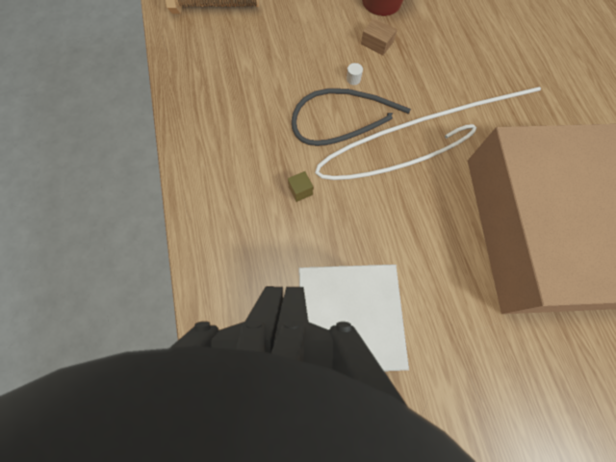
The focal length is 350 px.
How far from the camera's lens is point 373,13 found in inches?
18.21

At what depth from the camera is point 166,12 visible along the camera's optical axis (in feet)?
1.505

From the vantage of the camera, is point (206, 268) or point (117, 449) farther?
point (206, 268)

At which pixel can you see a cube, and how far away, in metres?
(300, 186), 0.356 metres

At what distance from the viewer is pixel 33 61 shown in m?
1.593

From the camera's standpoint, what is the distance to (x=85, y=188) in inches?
54.61

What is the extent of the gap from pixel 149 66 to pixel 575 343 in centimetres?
54.9

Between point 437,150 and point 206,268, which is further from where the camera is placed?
point 437,150

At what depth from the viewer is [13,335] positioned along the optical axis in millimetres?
1199

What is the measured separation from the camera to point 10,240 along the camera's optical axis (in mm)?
1311

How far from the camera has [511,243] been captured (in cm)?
31.5

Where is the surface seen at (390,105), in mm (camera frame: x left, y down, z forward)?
(-96, -147, 409)

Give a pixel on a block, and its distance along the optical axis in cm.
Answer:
(378, 37), 42.5 cm

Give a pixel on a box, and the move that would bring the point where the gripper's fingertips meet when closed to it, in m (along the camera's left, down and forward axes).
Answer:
(360, 306), offset (-0.050, 0.027, 0.111)

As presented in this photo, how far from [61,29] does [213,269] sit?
1.968m

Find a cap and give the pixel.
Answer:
[354, 73]

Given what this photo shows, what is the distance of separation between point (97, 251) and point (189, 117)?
1125 millimetres

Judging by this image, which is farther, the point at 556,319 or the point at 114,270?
the point at 114,270

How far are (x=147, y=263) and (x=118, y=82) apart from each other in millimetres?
866

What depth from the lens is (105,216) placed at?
4.427 ft

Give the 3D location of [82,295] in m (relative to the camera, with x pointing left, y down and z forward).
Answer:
(0.806, 0.229, 1.248)
